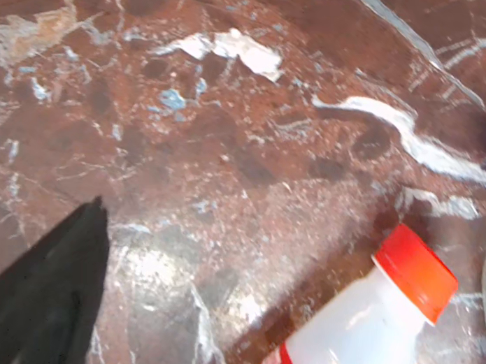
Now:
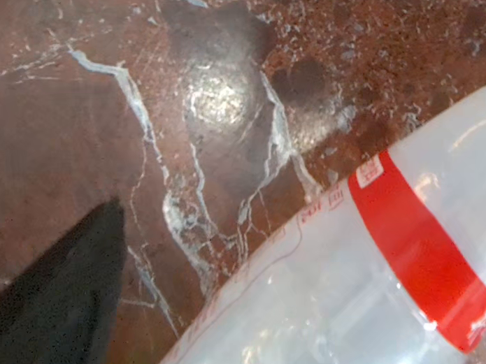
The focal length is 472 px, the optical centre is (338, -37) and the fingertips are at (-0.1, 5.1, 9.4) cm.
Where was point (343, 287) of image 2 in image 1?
out of view
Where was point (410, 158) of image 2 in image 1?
[299, 349]
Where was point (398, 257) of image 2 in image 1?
out of view
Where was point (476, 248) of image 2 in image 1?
out of view
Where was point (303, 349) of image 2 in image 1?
out of view
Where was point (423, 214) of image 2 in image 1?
out of view
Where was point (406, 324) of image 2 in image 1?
out of view
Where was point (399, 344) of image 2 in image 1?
out of view
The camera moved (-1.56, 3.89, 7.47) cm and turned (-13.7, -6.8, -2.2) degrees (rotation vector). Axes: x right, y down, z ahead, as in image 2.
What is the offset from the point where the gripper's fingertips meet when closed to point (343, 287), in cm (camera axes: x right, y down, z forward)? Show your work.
Same point in image 1: out of view, so can't triangulate
Depth by eye ≈ 11.2 cm
Right of the camera ≈ 0.1 cm
Down from the camera ≈ 7.2 cm
Offset = (right, down, depth) - fingertips = (0.1, 7.2, 11.2) - (-0.1, 5.1, 9.4) = (0.2, 2.1, 1.8) cm
Between the fingers? no
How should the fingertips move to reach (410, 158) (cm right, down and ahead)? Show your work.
Same point in image 1: (299, 349)
Lens distortion: small
Corrected for the turn = (299, 349) rotated by (13.7, 6.8, 2.2) degrees = (346, 187)
Parallax in x = 346 - 410 = -64 px
Pixels from centre = 346 - 338 = 8 px
Depth = (focal length * move right - pixels from centre * move ahead) / parallax = (472 * (-1.56) - 8 * 7.47) / (-64) = (-736.32 - 59.76) / (-64) = -796.08 / (-64) = 12.4 cm
Right of the camera ≈ 1.9 cm
Down from the camera ≈ 4.8 cm
Offset = (right, down, depth) - fingertips = (1.9, 4.8, 12.4) - (-0.1, 5.1, 9.4) = (2.0, -0.3, 3.0) cm
Between the fingers? no
